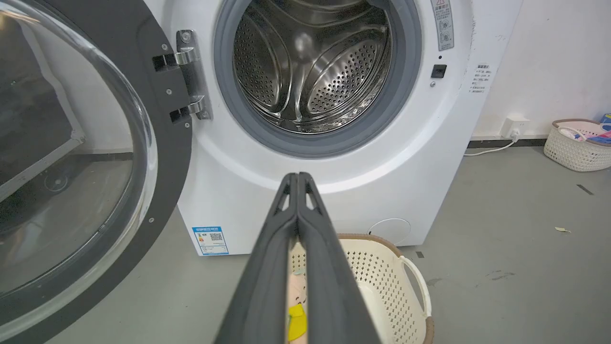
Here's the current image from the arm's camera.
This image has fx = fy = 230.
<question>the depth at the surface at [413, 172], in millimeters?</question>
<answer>It's 478 mm away.</answer>
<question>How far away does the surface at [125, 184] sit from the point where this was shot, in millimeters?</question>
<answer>Somewhere near 302 mm.</answer>
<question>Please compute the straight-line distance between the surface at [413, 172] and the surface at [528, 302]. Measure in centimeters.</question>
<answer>About 44.1 cm, straight-line.</answer>
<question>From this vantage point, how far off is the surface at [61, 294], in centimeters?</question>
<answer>Depth: 20.7 cm.</answer>
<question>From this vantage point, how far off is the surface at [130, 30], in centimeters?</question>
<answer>Looks like 25.2 cm.</answer>
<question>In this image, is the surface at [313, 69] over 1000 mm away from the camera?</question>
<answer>no</answer>
